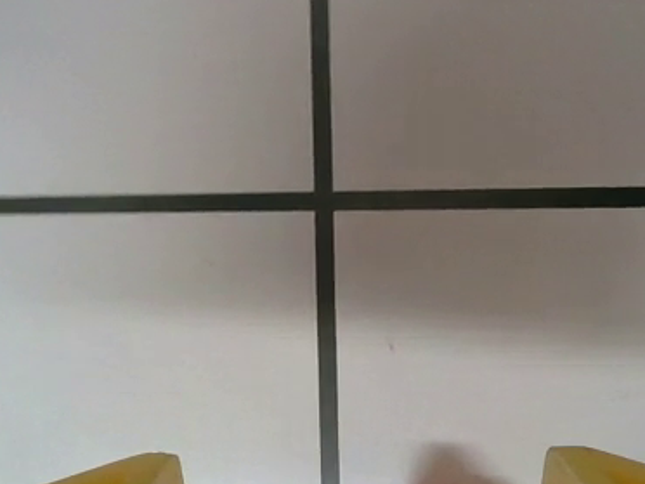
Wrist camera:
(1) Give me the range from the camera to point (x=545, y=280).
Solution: 134mm or so.
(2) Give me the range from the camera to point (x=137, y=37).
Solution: 144mm or so.
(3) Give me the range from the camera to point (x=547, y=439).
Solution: 137mm or so.
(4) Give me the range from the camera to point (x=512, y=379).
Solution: 137mm or so.
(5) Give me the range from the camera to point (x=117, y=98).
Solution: 147mm or so.
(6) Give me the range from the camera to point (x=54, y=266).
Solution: 153mm or so.
